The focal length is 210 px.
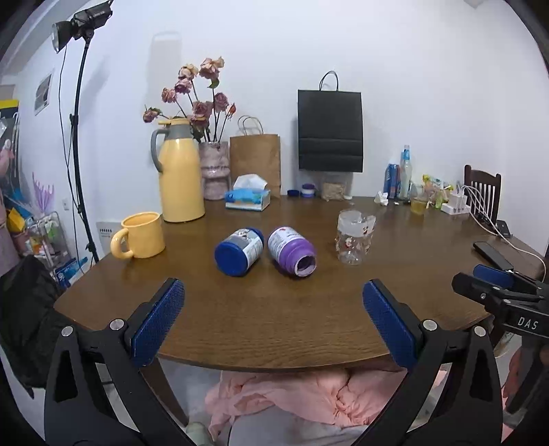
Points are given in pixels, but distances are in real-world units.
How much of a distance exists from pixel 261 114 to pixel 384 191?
0.665m

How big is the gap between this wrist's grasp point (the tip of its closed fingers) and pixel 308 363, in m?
0.138

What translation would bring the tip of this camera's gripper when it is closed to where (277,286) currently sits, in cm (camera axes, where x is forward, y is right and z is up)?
(19.0, 0.7, -7.2)

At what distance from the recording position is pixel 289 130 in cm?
84.3

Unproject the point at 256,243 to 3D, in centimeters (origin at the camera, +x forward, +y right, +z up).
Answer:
(36.2, -2.9, -4.3)

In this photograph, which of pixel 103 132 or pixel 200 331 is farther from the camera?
pixel 103 132

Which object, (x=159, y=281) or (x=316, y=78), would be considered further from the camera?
(x=316, y=78)

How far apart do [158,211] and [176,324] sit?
2.942ft

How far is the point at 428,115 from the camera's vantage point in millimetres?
760

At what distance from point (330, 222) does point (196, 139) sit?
59.6cm

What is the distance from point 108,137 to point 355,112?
1.237 meters

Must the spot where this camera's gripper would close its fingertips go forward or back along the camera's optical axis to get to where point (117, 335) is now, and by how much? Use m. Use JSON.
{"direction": "back", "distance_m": 0.076}

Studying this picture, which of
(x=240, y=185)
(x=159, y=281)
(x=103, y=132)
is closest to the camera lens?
(x=159, y=281)

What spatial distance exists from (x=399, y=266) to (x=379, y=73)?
88.2cm

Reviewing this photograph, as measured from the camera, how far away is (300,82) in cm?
76.6

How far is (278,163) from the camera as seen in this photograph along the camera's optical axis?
2.763 feet

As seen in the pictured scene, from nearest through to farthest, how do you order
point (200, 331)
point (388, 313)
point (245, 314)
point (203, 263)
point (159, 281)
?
point (388, 313)
point (200, 331)
point (245, 314)
point (159, 281)
point (203, 263)

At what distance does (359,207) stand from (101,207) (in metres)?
1.393

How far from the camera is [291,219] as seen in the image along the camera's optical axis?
62.4cm

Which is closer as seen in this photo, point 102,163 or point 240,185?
point 240,185

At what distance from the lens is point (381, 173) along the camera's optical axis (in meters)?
0.889

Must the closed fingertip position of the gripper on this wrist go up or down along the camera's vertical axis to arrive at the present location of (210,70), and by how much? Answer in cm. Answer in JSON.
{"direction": "up", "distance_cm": 48.4}

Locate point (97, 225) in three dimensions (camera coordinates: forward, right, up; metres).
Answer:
(1.015, -1.127, -0.046)

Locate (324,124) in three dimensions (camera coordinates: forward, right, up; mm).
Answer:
(718, 193, 352)

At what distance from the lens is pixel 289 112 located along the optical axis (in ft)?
2.678

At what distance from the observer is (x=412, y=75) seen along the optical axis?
2.276 ft

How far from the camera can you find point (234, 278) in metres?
0.340
